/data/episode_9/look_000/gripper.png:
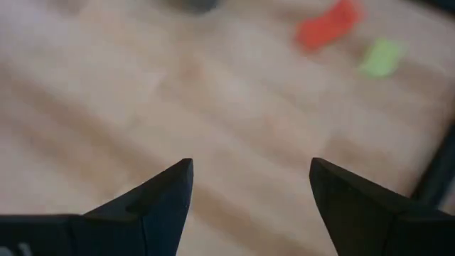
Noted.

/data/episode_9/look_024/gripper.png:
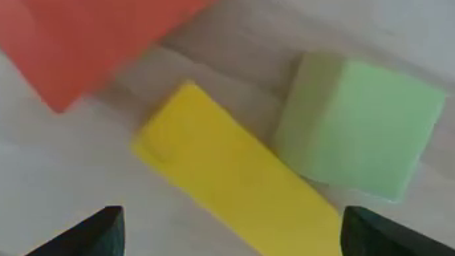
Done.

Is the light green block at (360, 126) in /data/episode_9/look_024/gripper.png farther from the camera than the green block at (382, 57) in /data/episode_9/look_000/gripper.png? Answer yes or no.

no

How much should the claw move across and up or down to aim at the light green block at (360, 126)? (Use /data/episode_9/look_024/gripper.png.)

right: 2.8 cm, up: 2.6 cm

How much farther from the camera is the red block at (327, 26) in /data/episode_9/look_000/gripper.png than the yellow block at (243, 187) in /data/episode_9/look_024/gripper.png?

15.0 cm

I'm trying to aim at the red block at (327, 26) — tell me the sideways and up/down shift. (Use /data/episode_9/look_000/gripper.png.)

right: 10.0 cm, up: 7.5 cm

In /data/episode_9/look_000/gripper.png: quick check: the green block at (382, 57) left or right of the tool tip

right

